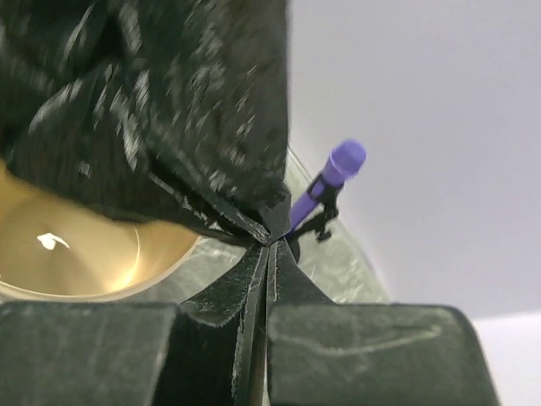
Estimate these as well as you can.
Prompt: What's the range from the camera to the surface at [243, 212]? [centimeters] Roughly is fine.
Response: Approx. 13cm.

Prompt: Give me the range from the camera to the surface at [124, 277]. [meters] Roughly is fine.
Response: Approx. 0.53m.

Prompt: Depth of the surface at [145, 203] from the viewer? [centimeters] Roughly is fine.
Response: Approx. 13cm.

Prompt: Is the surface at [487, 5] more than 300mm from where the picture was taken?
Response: Yep.

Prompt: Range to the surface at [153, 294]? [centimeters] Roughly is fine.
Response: Approx. 55cm.

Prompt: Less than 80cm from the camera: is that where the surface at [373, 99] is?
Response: Yep.

